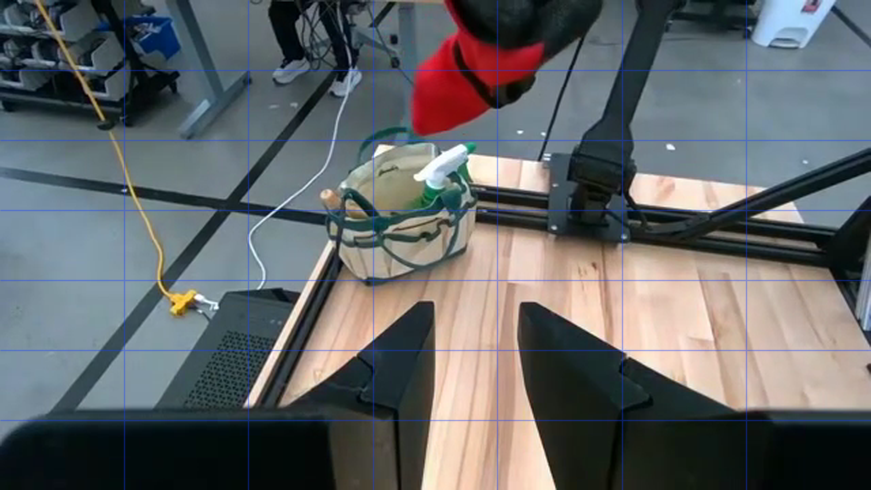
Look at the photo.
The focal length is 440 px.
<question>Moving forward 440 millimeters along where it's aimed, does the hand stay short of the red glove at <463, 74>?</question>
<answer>No</answer>
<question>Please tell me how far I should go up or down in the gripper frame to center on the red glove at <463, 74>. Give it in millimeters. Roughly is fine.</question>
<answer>Up: 64 millimeters</answer>
